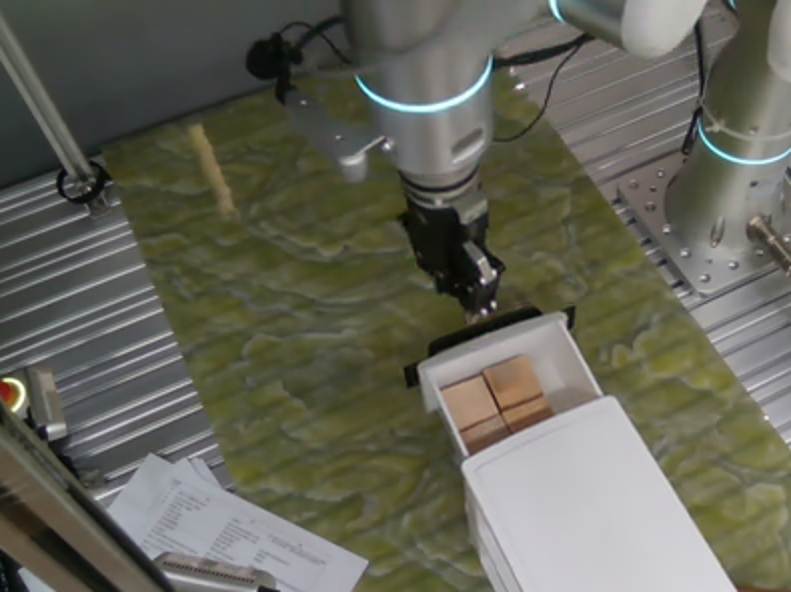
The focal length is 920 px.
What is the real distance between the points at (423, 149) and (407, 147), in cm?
1.2
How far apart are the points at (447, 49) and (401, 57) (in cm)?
3.1
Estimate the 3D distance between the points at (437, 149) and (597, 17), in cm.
15.3
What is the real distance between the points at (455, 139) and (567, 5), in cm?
12.6
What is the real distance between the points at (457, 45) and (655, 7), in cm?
13.2
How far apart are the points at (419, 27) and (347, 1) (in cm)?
5.0
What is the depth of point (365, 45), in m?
0.616
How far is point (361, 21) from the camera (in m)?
0.598
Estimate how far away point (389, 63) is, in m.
0.618
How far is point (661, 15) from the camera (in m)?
0.603
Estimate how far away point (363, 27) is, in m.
0.602
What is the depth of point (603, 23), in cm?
62.4
